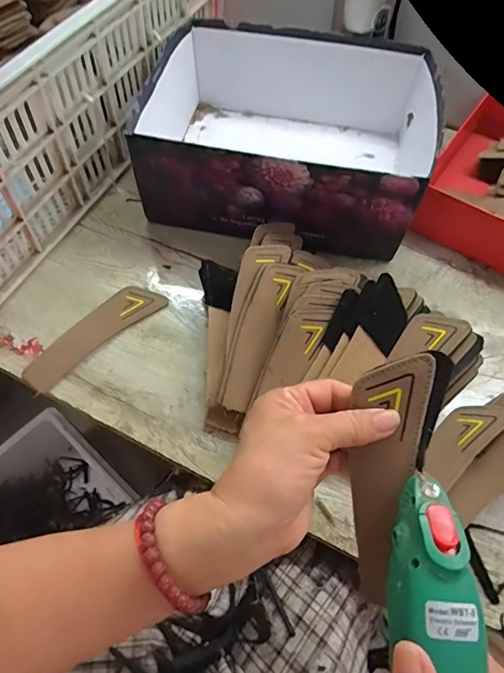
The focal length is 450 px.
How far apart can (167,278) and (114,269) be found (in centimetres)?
6.1

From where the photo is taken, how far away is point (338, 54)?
613 mm

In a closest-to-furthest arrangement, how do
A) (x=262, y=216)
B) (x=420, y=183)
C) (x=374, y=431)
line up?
(x=374, y=431)
(x=420, y=183)
(x=262, y=216)

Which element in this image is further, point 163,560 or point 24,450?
point 24,450

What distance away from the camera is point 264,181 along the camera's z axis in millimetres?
460

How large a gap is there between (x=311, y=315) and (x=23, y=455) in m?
0.650

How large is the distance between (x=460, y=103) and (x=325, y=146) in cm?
19.1

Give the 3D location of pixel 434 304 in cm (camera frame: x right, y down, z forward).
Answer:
(20.5, -3.6, 50.8)

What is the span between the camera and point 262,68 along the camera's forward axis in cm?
64.3

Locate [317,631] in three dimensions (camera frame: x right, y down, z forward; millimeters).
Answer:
(52, 234, 358)

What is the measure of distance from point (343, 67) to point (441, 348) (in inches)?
17.28

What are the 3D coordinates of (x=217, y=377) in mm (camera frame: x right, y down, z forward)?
(-31, 37, 410)

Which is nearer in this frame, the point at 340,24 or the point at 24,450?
the point at 340,24

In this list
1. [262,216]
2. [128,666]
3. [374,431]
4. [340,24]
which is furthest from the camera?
[340,24]

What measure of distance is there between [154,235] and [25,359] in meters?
0.207

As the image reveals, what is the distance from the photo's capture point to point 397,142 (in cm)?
65.8

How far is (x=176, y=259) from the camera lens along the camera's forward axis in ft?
1.731

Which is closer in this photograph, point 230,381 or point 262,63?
point 230,381

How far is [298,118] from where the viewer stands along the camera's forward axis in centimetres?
68.5

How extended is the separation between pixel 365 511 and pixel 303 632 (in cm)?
15.4

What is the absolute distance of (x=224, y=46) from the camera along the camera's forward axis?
0.616 meters

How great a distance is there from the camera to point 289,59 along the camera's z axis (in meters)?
0.632

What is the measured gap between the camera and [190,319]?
48.4cm
